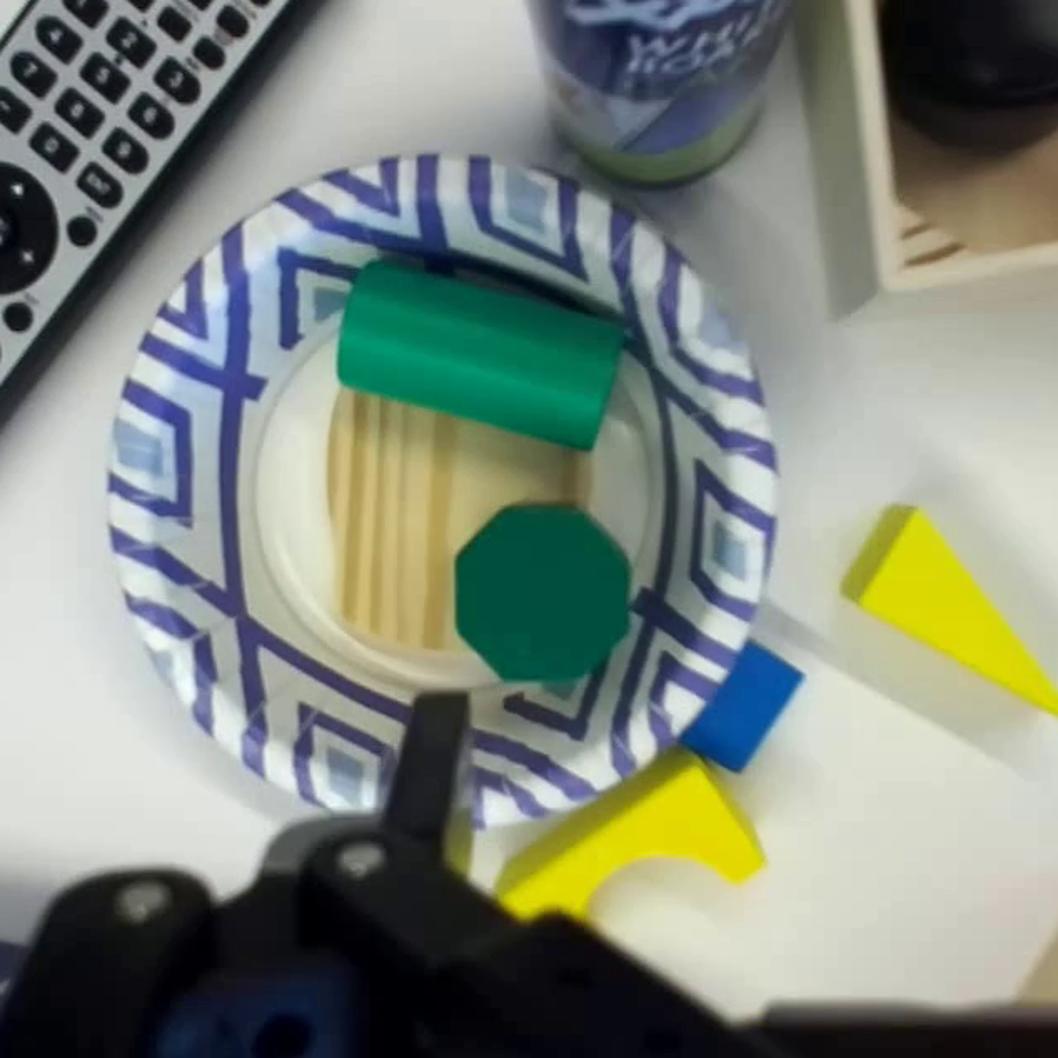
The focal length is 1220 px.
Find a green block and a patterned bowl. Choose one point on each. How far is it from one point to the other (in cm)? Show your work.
Green block: at (464, 349), depth ≈ 27.4 cm
Patterned bowl: at (286, 691), depth ≈ 29.4 cm
Gap in the image plane ≈ 9.0 cm
Depth gap = 29.4 - 27.4 = 2.0 cm
Total distance = sqrt(gap in the image plane^2 + depth gap^2) = sqrt(9.0^2 + 2.0^2) = 9.2 cm
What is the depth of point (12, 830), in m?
0.32
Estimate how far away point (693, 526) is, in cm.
27.8
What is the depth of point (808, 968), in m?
0.32
